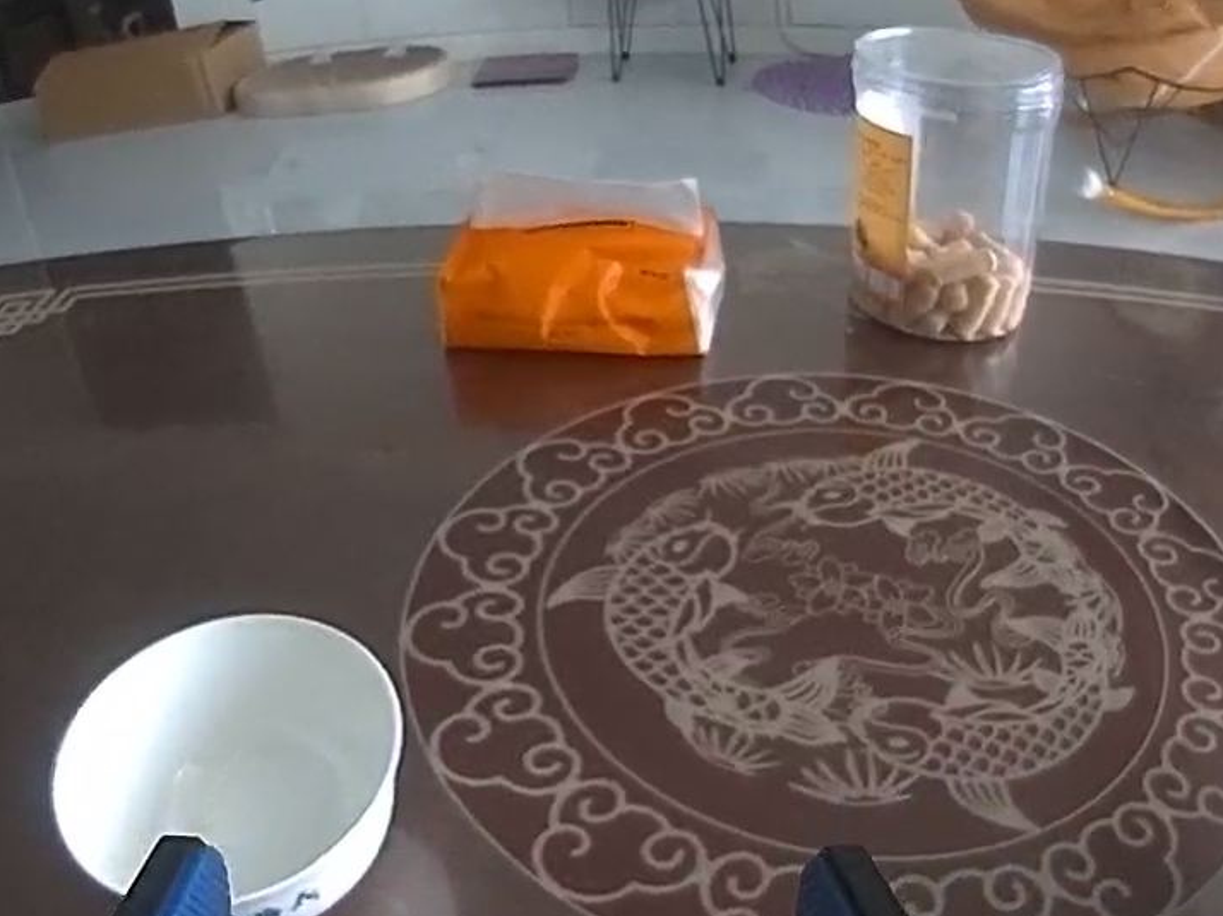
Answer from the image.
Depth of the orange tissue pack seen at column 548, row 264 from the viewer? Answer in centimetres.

Looks like 53.3cm.

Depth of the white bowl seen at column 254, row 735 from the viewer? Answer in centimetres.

Looks like 35.1cm.

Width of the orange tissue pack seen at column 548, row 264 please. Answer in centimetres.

Around 9.0cm, I'd say.

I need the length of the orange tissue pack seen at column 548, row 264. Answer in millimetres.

About 147mm, I think.

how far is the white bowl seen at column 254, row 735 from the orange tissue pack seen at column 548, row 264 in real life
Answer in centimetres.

It comes to 30.4cm.

